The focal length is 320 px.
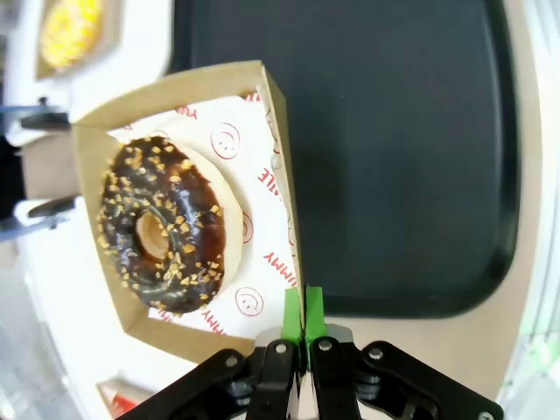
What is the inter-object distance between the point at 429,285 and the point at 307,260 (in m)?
0.101

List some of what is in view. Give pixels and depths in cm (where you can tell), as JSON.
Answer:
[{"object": "tray", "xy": [410, 158], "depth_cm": 21.5}, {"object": "donut", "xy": [162, 234]}]

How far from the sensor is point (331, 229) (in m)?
0.243

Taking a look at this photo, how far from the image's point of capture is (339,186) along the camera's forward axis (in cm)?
23.3

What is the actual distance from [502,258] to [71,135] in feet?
1.469

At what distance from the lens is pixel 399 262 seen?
0.234 meters

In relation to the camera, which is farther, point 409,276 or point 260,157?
point 409,276

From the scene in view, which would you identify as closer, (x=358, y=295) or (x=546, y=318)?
(x=358, y=295)

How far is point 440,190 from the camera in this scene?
0.214m

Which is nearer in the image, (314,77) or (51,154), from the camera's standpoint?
(314,77)

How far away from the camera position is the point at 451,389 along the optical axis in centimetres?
7.5

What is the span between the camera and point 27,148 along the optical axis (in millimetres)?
326

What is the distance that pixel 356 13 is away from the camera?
0.649 feet

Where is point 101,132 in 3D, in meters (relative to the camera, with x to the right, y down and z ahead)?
(-0.119, -0.061, 0.175)

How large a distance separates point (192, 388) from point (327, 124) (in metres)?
0.197

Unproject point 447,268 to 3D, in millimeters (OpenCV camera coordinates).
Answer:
(127, 33, 225)

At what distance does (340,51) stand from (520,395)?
539 millimetres

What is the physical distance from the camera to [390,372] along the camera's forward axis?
87mm
